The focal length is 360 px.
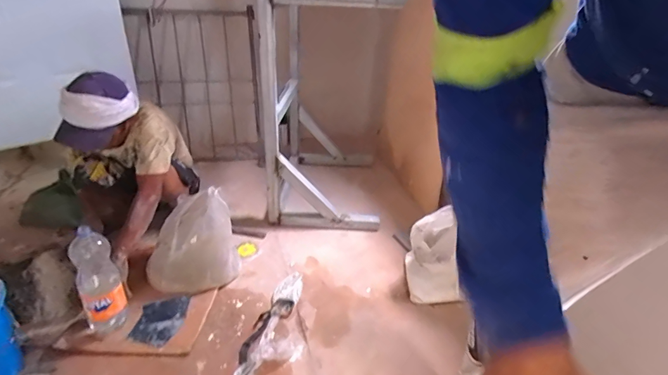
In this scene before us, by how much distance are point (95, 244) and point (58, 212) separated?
88.3 cm

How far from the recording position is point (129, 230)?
3.972ft

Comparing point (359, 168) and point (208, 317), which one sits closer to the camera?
point (208, 317)

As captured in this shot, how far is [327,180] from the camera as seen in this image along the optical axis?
2.112m

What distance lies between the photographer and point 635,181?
1.318ft

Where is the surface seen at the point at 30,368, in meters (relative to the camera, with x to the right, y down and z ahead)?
(-0.832, 0.497, 0.993)

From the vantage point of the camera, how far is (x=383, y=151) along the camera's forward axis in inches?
86.27

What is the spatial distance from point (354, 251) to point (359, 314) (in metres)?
0.346

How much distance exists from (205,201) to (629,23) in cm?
121.1

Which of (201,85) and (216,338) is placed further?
(201,85)

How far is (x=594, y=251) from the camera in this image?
472 millimetres

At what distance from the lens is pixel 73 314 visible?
115.9cm

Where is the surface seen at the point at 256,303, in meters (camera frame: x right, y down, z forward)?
(-0.266, 0.399, 1.244)

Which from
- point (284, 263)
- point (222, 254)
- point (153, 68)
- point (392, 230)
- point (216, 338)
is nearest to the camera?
point (216, 338)

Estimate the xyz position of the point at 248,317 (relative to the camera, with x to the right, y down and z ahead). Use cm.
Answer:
(-27.9, 42.7, 118.7)

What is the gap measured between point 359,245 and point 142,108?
38.80 inches

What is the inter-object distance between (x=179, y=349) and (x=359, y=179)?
4.189 ft

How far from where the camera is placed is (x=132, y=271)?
4.071ft

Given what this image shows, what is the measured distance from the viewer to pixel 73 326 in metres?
1.105

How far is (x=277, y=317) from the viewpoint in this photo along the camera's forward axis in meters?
1.182

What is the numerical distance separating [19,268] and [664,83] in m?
1.807

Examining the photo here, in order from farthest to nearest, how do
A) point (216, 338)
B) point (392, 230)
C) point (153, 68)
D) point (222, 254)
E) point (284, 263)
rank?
point (153, 68) > point (392, 230) > point (284, 263) > point (222, 254) > point (216, 338)

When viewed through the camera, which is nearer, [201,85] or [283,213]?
[283,213]
